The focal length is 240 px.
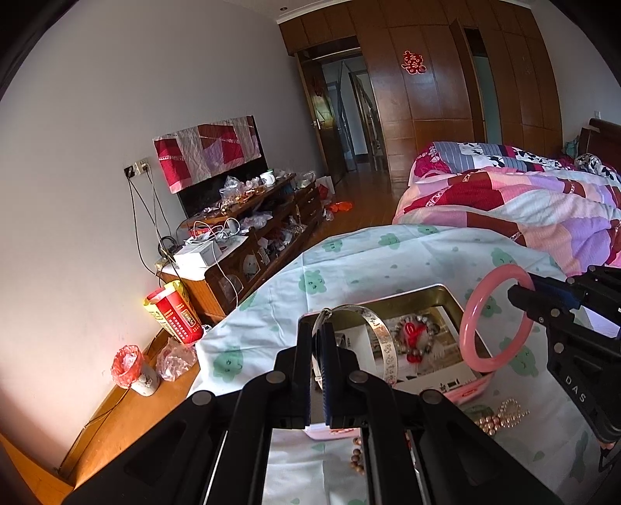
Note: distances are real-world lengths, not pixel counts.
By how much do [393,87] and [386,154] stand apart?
3.044 feet

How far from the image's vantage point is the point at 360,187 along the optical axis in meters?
3.024

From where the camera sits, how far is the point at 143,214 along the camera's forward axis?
3.597ft

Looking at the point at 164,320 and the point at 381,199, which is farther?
the point at 381,199

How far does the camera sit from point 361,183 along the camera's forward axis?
3.214m

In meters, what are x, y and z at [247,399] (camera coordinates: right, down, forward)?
(-0.020, 0.040, 0.062)

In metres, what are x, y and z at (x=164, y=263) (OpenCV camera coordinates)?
(-0.866, -0.021, 1.204)

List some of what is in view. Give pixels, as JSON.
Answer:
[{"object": "silver bangle", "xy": [382, 342]}]

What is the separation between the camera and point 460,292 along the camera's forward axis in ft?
1.013

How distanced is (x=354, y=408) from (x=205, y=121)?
1905 mm

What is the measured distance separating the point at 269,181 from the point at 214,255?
697mm

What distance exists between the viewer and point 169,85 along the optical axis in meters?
1.040

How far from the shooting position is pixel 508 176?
23.44 inches

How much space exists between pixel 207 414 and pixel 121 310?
1.417 m

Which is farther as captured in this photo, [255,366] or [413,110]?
[413,110]

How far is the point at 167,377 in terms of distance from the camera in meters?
0.954

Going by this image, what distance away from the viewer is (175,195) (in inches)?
50.03

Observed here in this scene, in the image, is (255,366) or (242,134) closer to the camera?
(255,366)
